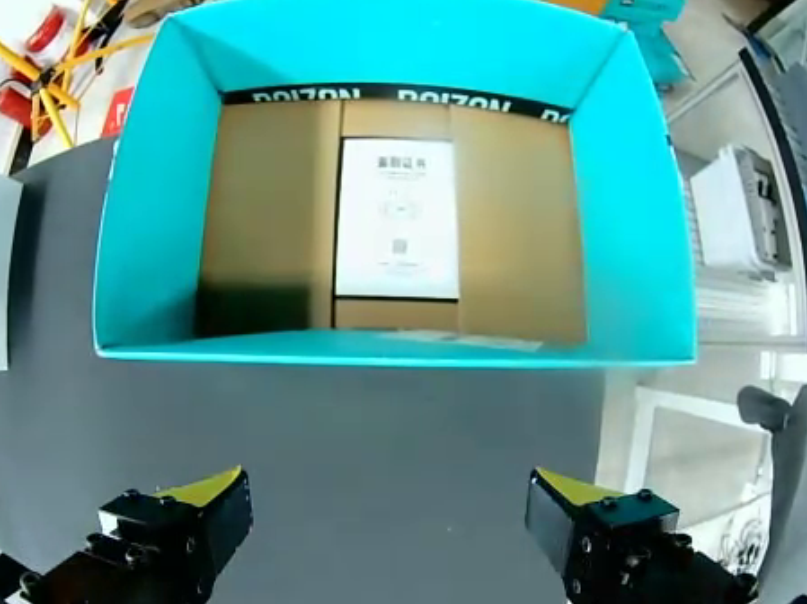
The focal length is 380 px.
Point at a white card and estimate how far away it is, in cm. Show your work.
Location: (396, 195)
Edge pixels: (339, 216), (455, 220)
Apparent span = sqrt((455 - 339)**2 + (220 - 216)**2) = 116 px
Physical span ~ 11.1 cm
Distance from the camera = focal length * physical span / apparent span = 380 * 11.1 / 116 = 36.4 cm
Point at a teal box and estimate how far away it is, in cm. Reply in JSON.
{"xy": [268, 44], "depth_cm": 24.7}
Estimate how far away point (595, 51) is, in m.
0.22
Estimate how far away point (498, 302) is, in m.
0.35
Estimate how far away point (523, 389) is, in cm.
35.3
